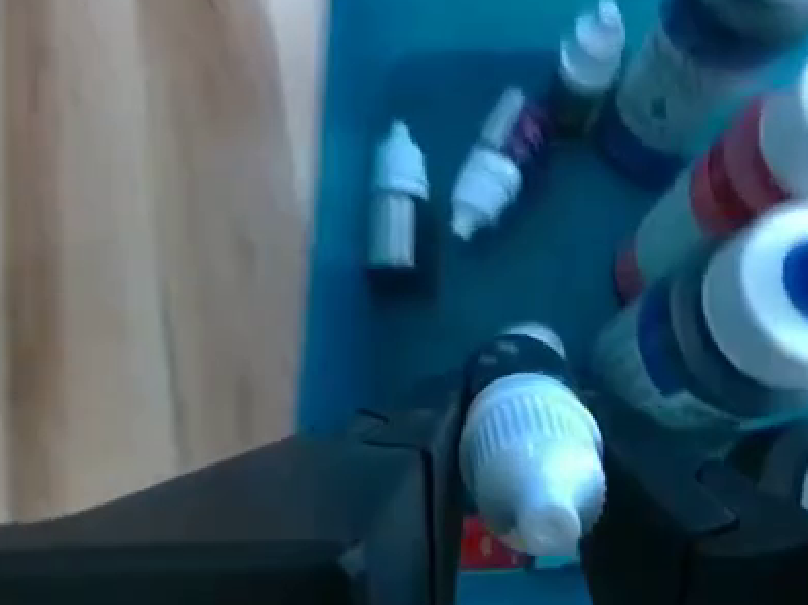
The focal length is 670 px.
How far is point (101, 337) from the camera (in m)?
0.187
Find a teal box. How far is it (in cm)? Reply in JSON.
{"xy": [402, 39], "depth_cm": 22.3}
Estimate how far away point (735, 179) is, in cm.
12.8
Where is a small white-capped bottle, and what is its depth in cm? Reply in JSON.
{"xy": [530, 444], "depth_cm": 7.7}
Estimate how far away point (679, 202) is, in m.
0.151
